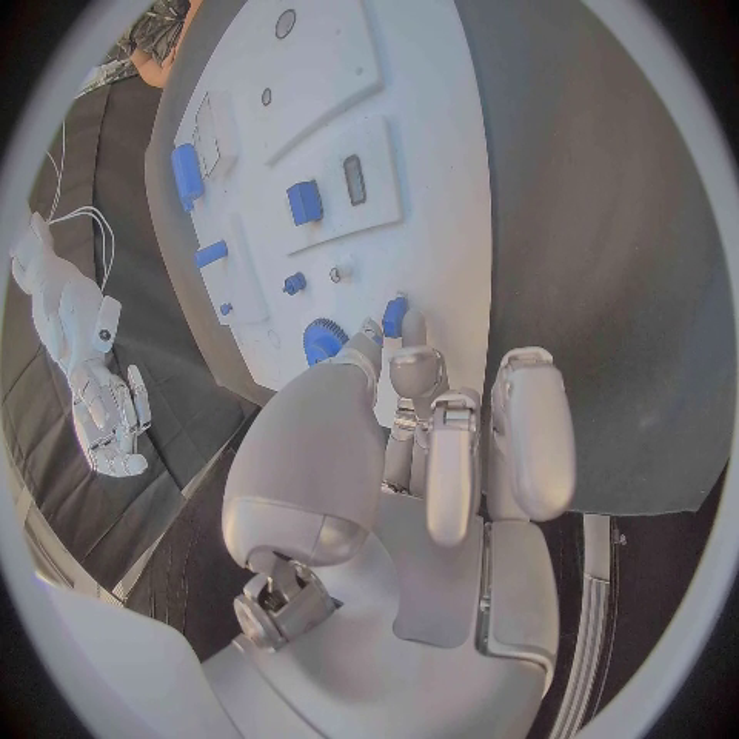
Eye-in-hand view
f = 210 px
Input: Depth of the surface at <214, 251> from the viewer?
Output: roughly 180 millimeters
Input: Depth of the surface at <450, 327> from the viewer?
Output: roughly 139 millimeters
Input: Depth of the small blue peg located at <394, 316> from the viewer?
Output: roughly 131 millimeters
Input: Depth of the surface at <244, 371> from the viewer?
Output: roughly 397 millimeters
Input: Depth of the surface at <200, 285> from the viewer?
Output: roughly 331 millimeters
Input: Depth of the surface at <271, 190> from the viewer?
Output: roughly 142 millimeters
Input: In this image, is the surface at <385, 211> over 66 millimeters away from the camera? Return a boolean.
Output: true
